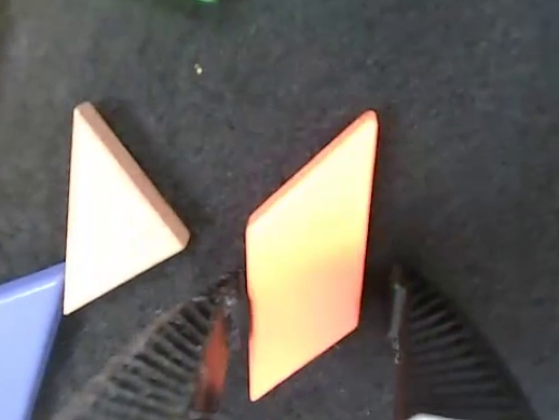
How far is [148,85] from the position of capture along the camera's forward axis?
0.10 m

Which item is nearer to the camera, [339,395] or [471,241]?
[471,241]

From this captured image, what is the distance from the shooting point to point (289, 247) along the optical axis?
0.11 m

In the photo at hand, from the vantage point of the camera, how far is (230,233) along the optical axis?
0.378 ft

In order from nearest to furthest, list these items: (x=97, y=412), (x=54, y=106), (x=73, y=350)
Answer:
(x=97, y=412) < (x=54, y=106) < (x=73, y=350)

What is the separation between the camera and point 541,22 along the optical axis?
0.312 feet

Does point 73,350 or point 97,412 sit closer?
point 97,412

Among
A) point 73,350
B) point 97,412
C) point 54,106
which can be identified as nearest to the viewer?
point 97,412

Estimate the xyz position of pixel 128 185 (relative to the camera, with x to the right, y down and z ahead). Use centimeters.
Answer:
(-3.1, -0.5, 10.1)

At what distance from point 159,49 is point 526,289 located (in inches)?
3.98

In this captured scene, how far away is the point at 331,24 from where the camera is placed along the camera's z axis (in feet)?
0.32

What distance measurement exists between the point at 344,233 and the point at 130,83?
0.181ft

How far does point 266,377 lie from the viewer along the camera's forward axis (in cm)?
12.5

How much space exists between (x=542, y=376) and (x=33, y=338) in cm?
13.1

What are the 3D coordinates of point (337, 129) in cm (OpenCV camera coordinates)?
(1.2, -1.7, 10.5)

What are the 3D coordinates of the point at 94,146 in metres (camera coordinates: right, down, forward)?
(-0.037, -0.013, 0.098)

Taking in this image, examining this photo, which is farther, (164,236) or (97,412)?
(164,236)

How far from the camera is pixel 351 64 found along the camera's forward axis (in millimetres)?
99

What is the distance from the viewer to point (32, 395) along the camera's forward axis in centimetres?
12.9

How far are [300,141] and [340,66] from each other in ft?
0.06

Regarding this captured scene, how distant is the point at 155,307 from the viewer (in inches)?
4.90

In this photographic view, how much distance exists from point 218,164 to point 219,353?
0.04m

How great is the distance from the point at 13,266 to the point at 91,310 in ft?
0.07
